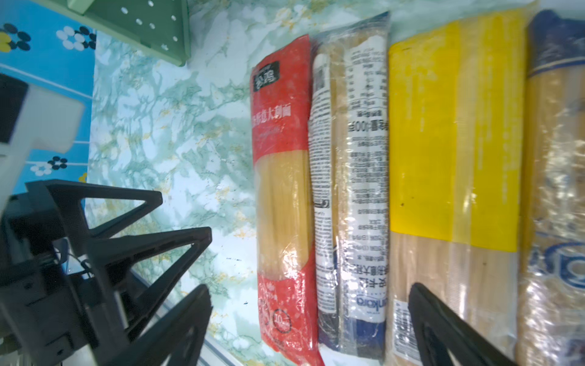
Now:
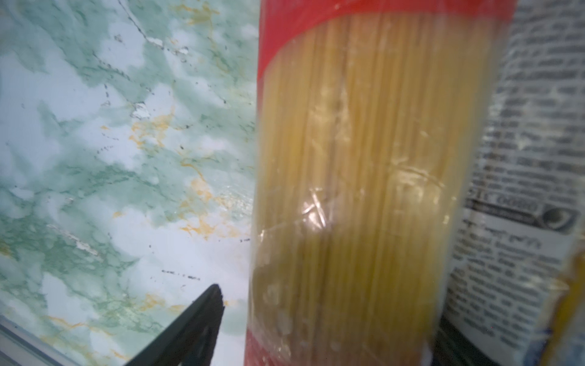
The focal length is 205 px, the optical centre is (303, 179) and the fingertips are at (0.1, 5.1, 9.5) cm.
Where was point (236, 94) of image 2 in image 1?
[250, 175]
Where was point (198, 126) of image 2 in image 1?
[238, 189]
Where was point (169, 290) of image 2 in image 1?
[229, 268]
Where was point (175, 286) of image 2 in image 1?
[231, 266]
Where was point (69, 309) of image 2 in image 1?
[190, 285]
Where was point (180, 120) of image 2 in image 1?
[232, 188]
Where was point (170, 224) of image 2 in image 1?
[229, 234]
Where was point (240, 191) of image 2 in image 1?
[254, 214]
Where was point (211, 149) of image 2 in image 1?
[243, 198]
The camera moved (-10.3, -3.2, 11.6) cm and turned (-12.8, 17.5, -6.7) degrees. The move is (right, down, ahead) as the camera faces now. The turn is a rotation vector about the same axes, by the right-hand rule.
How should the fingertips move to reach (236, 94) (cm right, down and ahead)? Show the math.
In image 1: (250, 175)
Lens distortion: small
With the camera's turn undone = (250, 175) rotated by (12.8, -17.5, 6.7) degrees = (175, 112)
Disparity in x = 175 - 236 = -61 px
Pixels from centre = 175 - 303 = -128 px
Depth = (focal length * move right - pixels from centre * move ahead) / disparity = (205 * (-10.3) - (-128) * 11.6) / (-61) = (-2111.5 - (-1484.8)) / (-61) = -626.7 / (-61) = 10.3 cm
Right of the camera ~ -3.4 cm
Down from the camera ~ -4.0 cm
Offset = (right, down, depth) - fingertips = (-3.4, -4.0, 10.3) - (0.1, 5.1, 9.5) = (-3.5, -9.1, 0.8) cm
Would closing now pinch that exact spot? no
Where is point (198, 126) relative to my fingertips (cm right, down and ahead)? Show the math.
In image 1: (238, 189)
Lens distortion: small
With the camera's turn undone = (238, 189) rotated by (12.8, -17.5, 6.7) degrees = (159, 127)
Disparity in x = 159 - 198 = -39 px
Pixels from centre = 159 - 303 = -144 px
Depth = (focal length * move right - pixels from centre * move ahead) / disparity = (205 * (-10.3) - (-144) * 11.6) / (-39) = (-2111.5 - (-1670.4)) / (-39) = -441.1 / (-39) = 11.3 cm
Right of the camera = (x - centre x) * depth / focal length = (198 - 303) * 11.3 / 205 = -5.8 cm
Down from the camera = (y - centre y) * depth / focal length = (126 - 179) * 11.3 / 205 = -2.9 cm
Offset = (right, down, depth) - fingertips = (-5.8, -2.9, 11.3) - (0.1, 5.1, 9.5) = (-5.9, -8.0, 1.8) cm
Would closing now pinch that exact spot? no
